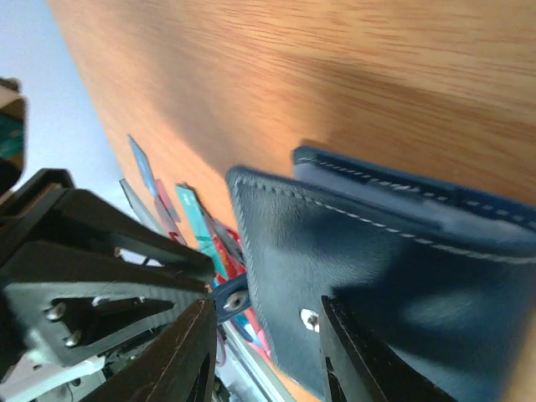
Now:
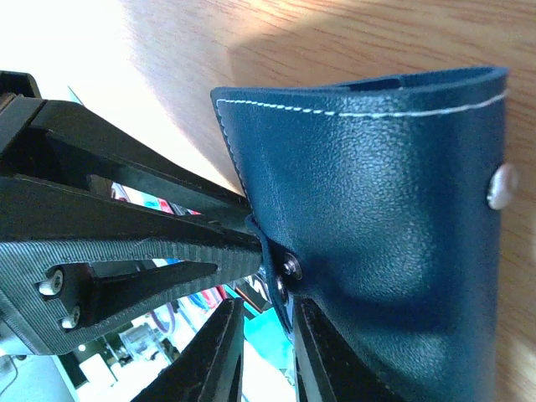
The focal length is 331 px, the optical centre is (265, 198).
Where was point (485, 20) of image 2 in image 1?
[512, 135]
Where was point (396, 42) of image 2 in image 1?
[439, 140]
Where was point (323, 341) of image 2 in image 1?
on the gripper
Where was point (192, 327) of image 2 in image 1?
[239, 359]
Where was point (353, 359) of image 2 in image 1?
on the gripper
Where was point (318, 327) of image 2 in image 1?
on the gripper
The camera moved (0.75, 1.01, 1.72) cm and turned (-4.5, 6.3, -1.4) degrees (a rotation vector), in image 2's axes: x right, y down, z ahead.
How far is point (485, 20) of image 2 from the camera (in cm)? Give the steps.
In image 1: (512, 135)
Lens distortion: small
Corrected for the turn = (512, 135) rotated by (4.5, -6.3, 1.4) degrees = (465, 118)
Shift in y = 118 - 20 = 98 px
Pixels from centre = 118 - 198 = -80 px
Depth = (focal length · move down - pixels from centre · move ahead) / shift = (331 · 1.01 - (-80) · 1.72) / 98 = (334.31 - (-137.6)) / 98 = 471.91 / 98 = 4.8 cm
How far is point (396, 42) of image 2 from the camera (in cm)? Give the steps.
In image 1: (439, 140)
Lens distortion: small
Corrected for the turn = (439, 140) rotated by (4.5, -6.3, 1.4) degrees = (399, 120)
Shift in y = 120 - 42 = 78 px
Pixels from centre = 120 - 198 = -78 px
Depth = (focal length · move down - pixels from centre · move ahead) / shift = (331 · 1.01 - (-78) · 1.72) / 78 = (334.31 - (-134.16)) / 78 = 468.47 / 78 = 6.0 cm
